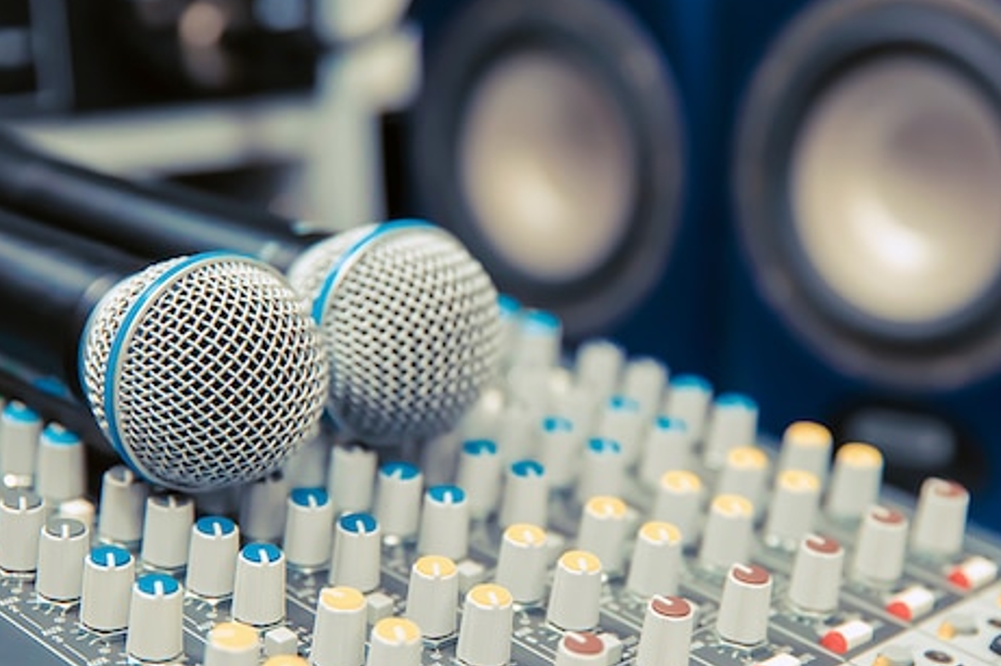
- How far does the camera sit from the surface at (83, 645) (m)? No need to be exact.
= 0.50
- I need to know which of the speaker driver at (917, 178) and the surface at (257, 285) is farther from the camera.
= speaker driver at (917, 178)
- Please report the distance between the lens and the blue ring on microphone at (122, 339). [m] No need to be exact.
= 0.52
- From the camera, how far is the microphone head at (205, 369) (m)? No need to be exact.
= 0.52
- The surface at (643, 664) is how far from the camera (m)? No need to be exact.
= 0.51
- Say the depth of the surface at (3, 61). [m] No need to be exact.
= 0.79
